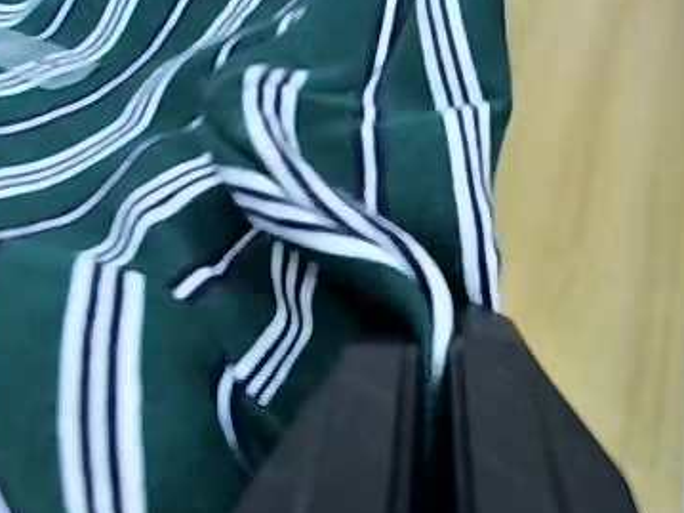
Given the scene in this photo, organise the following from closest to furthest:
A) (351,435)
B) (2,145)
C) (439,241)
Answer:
(351,435) < (439,241) < (2,145)

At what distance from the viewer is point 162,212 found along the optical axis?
12.7 centimetres

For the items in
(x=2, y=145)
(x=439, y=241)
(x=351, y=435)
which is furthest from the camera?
(x=2, y=145)

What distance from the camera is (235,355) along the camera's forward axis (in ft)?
0.339

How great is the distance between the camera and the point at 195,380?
9.9cm

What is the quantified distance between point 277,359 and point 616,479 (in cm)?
6.0

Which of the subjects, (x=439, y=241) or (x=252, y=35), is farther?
(x=252, y=35)

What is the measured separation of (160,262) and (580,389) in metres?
0.085

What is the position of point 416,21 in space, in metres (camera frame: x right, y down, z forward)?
(0.019, -0.059, 0.150)

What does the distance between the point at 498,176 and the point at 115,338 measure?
0.082 meters

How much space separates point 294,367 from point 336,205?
0.031 m

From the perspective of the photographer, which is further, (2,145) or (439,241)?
(2,145)

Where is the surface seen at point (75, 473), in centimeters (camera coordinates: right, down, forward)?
(-4.2, 3.4, 9.3)

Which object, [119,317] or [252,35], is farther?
[252,35]

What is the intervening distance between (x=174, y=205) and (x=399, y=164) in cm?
4.9

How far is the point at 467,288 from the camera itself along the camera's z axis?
9.7cm

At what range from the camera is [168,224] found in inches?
4.91

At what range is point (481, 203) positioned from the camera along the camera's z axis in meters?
0.111

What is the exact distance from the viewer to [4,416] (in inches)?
3.94

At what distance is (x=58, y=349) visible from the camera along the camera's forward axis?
10.3 cm

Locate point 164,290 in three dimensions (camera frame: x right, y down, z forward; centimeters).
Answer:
(-3.3, 0.7, 11.0)

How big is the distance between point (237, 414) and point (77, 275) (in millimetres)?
40

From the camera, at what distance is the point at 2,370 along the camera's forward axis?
10.4 cm
